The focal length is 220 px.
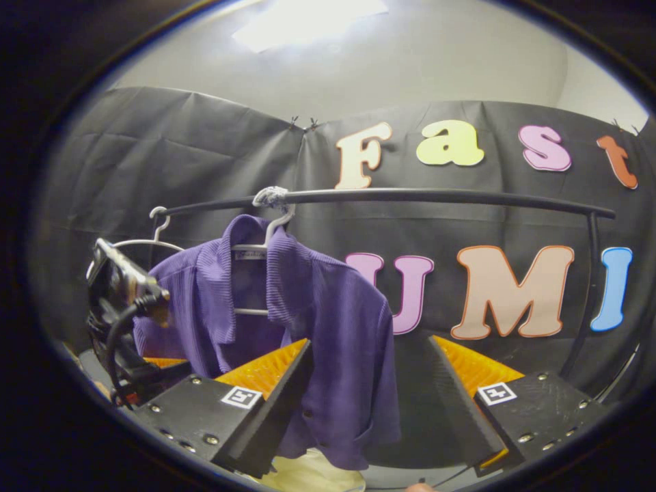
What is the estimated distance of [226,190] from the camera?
2.547 ft

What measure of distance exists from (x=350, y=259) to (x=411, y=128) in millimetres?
663

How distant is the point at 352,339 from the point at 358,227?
1.660 feet

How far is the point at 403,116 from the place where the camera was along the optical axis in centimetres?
78.0

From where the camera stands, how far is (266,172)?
91.9 centimetres

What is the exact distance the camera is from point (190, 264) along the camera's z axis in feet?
0.794

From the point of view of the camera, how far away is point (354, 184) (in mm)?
812

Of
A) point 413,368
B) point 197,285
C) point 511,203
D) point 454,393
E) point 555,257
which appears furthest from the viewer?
point 413,368

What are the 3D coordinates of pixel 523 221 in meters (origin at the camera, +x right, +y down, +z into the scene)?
(0.520, -0.085, 0.413)

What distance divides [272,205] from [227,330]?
0.196 meters

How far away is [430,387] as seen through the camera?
0.475 meters

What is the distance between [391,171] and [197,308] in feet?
2.454

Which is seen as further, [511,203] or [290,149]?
[290,149]

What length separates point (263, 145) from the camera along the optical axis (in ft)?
3.028

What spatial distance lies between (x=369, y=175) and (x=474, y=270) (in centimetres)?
54.3

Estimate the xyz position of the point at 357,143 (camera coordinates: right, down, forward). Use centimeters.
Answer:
(11.2, -51.4, 86.7)

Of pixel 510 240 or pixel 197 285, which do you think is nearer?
pixel 197 285

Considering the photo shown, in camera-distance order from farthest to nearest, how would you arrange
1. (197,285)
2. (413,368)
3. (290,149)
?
(290,149)
(413,368)
(197,285)

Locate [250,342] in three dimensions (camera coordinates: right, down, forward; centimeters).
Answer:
(-11.1, 14.4, 25.8)

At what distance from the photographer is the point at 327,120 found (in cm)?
112.5

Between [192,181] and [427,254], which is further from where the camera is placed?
[192,181]

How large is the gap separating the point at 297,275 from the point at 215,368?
0.681ft

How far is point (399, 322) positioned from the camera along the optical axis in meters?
0.585
